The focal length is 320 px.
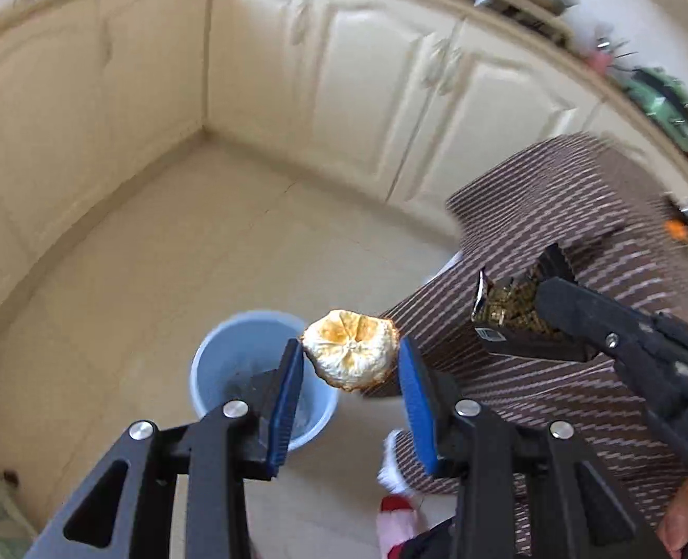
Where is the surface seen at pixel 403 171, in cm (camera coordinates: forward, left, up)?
(95.5, -18.7, 33.7)

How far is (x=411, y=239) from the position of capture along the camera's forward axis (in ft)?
3.685

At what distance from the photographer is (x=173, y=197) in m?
0.998

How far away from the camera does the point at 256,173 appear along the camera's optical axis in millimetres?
1156

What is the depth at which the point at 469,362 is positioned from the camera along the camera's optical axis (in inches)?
13.74

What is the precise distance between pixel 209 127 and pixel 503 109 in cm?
109.6

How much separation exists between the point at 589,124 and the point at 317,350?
0.881 meters

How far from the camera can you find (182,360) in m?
0.713

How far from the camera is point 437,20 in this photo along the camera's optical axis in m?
0.570

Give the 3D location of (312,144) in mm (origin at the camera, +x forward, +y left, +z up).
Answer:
(1024, 109, 458)

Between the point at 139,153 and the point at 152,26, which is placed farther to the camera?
the point at 139,153

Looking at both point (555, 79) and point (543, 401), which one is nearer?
point (543, 401)

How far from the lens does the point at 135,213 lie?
3.025 feet

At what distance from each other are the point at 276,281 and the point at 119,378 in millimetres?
523

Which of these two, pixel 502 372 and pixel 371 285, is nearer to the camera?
pixel 502 372

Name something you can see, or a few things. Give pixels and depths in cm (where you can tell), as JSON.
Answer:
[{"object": "light blue bin", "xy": [234, 353], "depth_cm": 59.8}, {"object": "wrapper", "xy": [514, 315]}, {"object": "tiled floor", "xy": [190, 257], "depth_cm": 88.4}, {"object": "brown striped cloth", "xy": [558, 236], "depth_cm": 22.6}]

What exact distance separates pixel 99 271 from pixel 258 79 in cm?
80.3

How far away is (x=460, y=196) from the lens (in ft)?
1.643
